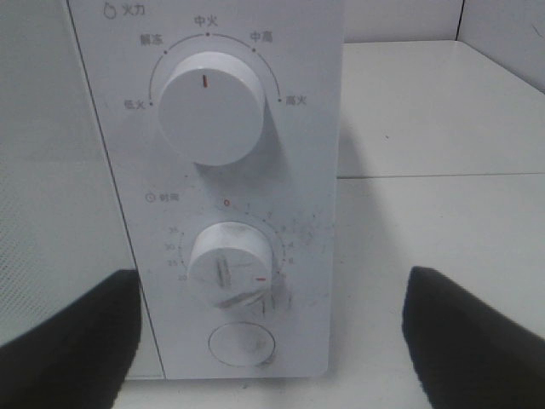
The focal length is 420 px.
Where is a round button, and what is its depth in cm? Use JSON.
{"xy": [239, 344], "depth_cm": 22.7}
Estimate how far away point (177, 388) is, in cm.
25.7
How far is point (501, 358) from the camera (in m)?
0.076
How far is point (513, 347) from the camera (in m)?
0.077
